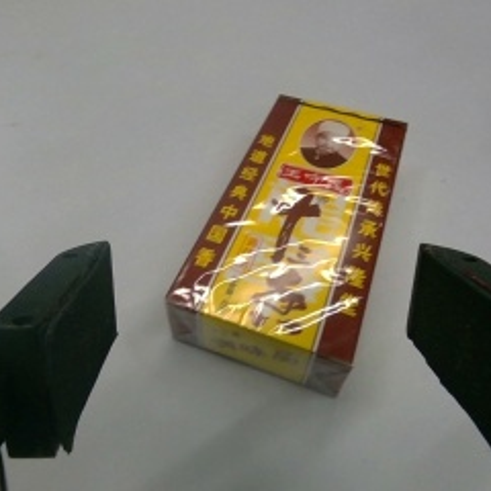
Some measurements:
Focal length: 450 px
[INFO] the box at (264, 301) width (meters): 0.057
[INFO] the box at (264, 301) z distance from camera (meters): 0.136
